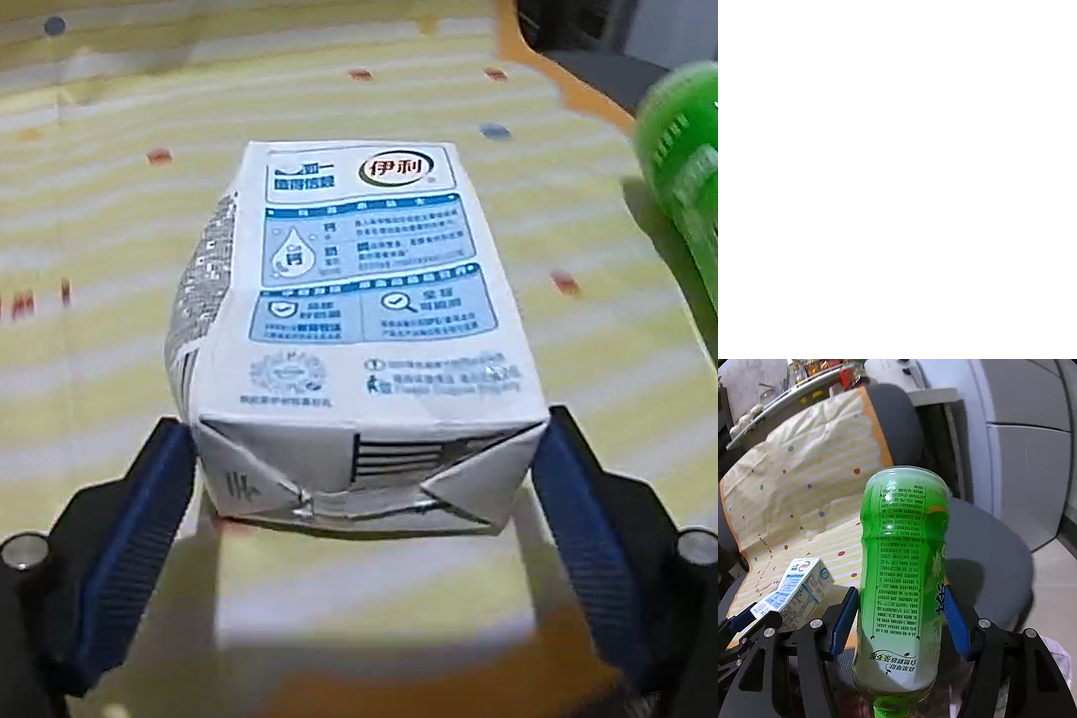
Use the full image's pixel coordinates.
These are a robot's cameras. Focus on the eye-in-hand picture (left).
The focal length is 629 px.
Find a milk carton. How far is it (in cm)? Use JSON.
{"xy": [352, 319], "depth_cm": 12.5}
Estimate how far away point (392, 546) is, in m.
0.133
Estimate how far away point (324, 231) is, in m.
0.150
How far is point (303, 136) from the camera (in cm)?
28.1
